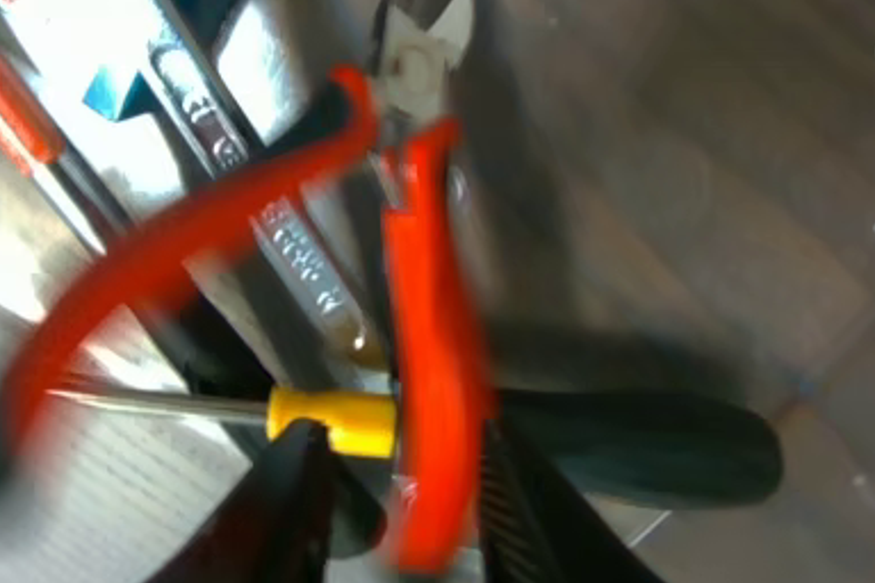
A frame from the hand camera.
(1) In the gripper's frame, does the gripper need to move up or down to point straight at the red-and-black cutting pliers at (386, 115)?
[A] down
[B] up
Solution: B
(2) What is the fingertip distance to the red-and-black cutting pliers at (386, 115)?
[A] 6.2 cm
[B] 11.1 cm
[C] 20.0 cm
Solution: A
